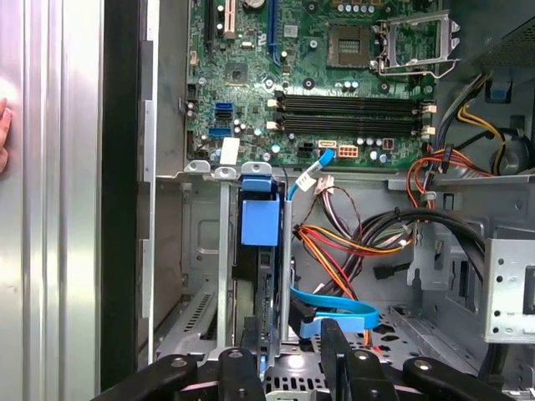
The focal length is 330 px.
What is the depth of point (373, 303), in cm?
34.8
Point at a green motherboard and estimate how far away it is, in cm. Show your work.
Pixel: (279, 81)
Edge pixels: (187, 79), (434, 84)
Size in the image = sqrt((434 - 187)^2 + (84 - 79)^2) = 247 px
Physical size: about 24.2 cm
Distance = focal length * physical size / size in the image = 330 * 24.2 / 247 = 32.3 cm
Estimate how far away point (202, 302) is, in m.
0.302
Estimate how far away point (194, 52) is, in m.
0.319
